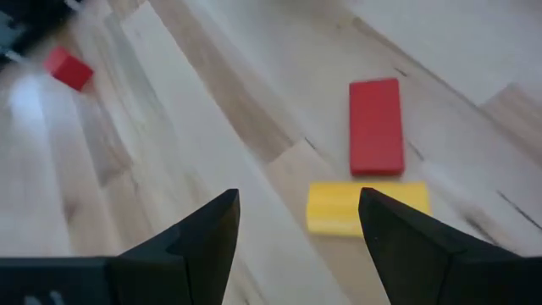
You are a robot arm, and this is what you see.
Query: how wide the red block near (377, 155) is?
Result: 2.9 cm
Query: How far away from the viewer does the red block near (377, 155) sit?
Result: 15.8 cm
